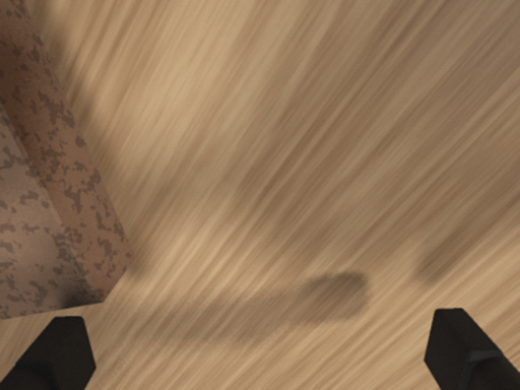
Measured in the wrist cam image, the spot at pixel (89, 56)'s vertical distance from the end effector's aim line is 81 mm up.
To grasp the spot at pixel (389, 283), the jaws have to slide right.
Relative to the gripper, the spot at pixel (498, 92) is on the right.
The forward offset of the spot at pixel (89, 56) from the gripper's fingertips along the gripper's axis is 28 mm.
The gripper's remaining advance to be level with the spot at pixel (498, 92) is 22 mm.
